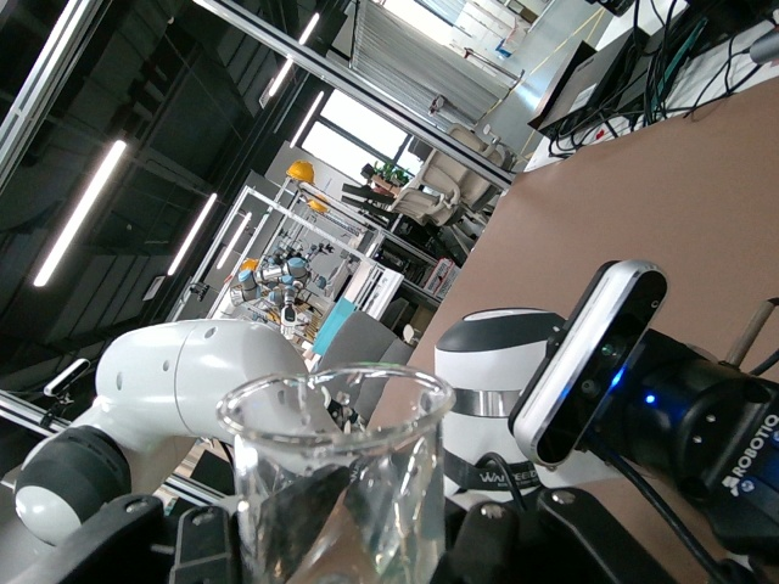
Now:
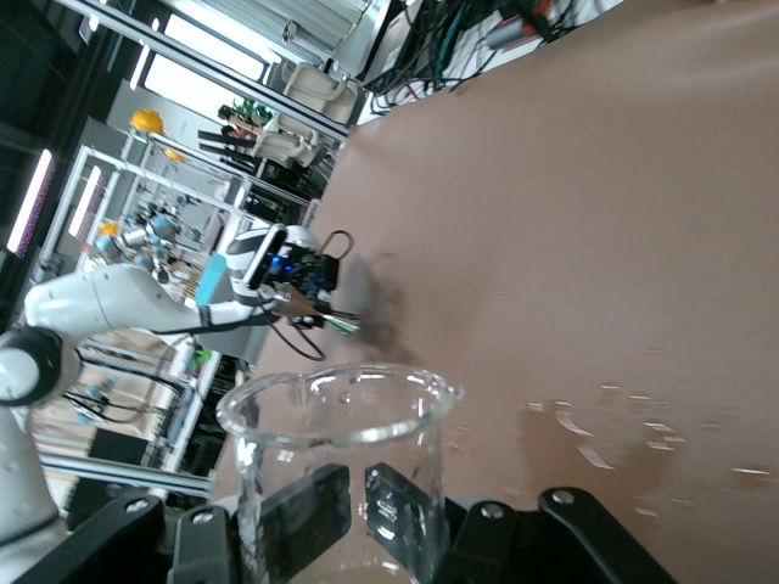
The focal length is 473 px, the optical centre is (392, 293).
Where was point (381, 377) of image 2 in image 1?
moved
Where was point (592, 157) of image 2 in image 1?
out of view
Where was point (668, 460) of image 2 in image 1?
out of view
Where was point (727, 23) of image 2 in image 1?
out of view
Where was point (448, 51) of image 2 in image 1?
[669, 81]
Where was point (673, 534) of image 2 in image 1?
out of view
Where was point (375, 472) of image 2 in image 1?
moved
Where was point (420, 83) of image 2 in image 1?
[623, 119]
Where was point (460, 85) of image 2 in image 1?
[695, 112]
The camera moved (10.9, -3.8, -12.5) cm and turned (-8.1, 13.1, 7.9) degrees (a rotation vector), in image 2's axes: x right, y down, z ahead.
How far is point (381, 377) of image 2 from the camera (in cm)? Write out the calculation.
Match in image 1: it moved, so can't triangulate
Depth by eye ≈ 12.5 cm
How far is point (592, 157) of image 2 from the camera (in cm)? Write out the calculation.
Match in image 1: out of view, so can't triangulate
Depth by eye ≈ 46.2 cm
